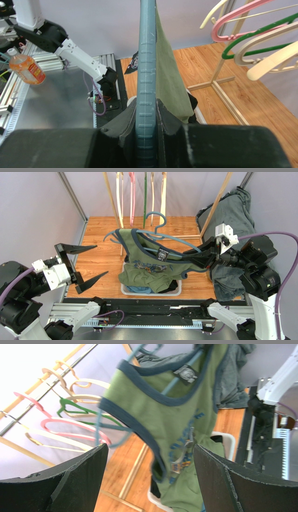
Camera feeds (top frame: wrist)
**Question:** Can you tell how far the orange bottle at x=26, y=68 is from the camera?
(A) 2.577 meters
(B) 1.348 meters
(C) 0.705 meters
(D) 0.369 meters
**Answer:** (C) 0.705 meters

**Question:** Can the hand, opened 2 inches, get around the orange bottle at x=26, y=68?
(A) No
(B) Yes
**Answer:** (A) No

